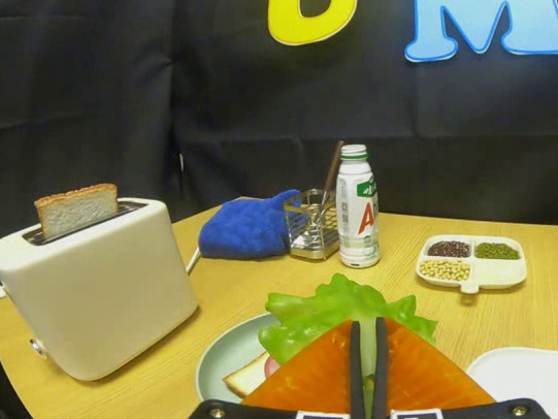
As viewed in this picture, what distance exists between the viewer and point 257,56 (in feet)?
2.626

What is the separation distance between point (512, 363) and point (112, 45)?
1.209 meters

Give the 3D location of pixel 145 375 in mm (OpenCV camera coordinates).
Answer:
(-158, 200, 289)

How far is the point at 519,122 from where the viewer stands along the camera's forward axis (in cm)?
47.1

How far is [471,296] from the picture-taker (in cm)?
35.7

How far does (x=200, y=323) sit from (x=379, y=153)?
52.7 centimetres

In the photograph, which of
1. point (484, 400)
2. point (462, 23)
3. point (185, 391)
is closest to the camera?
point (484, 400)

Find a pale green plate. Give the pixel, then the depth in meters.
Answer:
(218,362), 0.288 meters

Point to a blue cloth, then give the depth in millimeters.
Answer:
[247,226], 565 millimeters

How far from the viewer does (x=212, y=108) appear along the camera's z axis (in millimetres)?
946

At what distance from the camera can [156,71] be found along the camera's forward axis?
97.4 centimetres

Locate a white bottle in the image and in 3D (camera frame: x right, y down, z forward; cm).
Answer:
(357,207), at (11.0, -0.2, 45.9)

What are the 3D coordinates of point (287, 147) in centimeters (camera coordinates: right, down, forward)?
(1.8, -18.0, 83.3)

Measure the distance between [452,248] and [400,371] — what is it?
0.440 metres

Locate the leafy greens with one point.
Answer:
[336,309]

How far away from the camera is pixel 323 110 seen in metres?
0.738

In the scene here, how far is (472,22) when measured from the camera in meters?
0.452

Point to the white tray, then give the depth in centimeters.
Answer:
[548, 388], 16.7 centimeters

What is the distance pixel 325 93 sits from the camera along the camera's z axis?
720mm

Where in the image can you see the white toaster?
(99, 290)

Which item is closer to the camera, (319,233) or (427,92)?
(319,233)

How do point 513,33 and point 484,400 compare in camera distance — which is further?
point 513,33

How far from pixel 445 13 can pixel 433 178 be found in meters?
0.398
